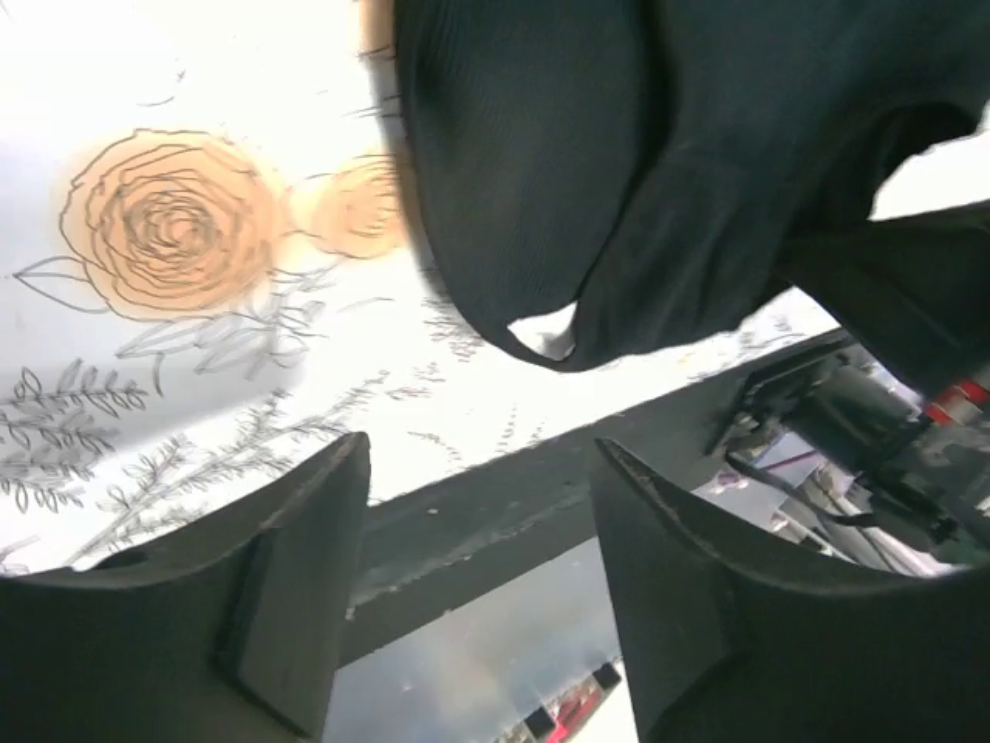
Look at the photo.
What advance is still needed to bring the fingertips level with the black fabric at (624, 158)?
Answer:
approximately 75 mm
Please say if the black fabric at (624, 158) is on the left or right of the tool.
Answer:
right
